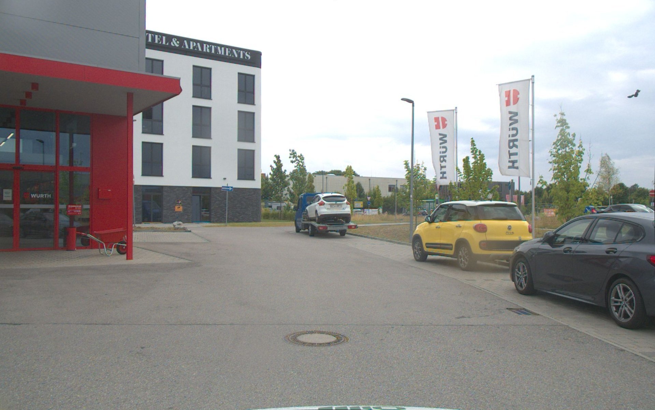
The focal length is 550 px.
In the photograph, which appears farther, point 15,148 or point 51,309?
point 15,148

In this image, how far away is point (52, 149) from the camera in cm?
1604

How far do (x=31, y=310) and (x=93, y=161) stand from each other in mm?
10484

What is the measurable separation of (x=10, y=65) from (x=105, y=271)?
4680 millimetres

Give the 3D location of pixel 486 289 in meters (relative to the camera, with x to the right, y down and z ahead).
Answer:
(2.84, 1.54, 10.13)

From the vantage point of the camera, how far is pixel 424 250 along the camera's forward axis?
15713 mm

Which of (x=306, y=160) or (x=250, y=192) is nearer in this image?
(x=250, y=192)

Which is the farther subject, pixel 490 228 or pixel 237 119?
pixel 237 119

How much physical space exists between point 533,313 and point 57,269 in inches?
369

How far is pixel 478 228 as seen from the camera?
13076 millimetres

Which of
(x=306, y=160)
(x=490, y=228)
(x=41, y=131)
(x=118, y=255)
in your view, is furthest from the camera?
(x=306, y=160)

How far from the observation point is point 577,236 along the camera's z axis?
8929 millimetres

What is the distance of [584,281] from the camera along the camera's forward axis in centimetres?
805

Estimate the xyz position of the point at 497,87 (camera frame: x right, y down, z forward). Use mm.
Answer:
(7212, -4761, 24091)

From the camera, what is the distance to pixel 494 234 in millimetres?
13001

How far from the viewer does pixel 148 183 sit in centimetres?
4351

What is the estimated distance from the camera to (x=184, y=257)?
48.6 feet

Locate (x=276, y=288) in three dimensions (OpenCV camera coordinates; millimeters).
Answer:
(-994, 1447, 9671)

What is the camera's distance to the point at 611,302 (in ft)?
24.7

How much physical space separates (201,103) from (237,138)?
420 centimetres

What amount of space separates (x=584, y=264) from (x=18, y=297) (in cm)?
848

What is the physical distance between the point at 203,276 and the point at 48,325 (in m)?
4.42

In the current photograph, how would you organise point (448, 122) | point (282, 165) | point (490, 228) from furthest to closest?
point (282, 165), point (448, 122), point (490, 228)
